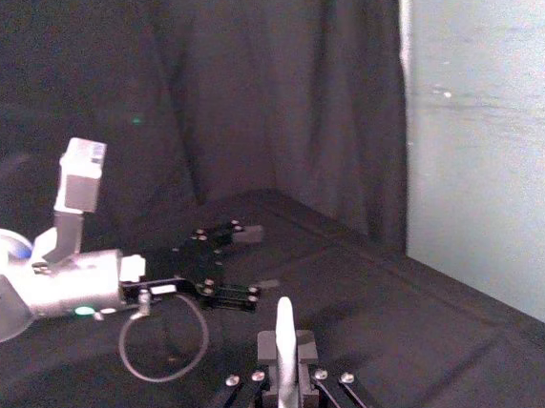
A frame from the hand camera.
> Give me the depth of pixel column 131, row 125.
28.7 inches or so.
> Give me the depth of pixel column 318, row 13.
30.1 inches or so.
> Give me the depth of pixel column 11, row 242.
14.0 inches or so.
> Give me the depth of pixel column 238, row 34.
29.4 inches or so.
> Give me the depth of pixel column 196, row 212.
32.1 inches or so.
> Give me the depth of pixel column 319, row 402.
4.9 inches or so.
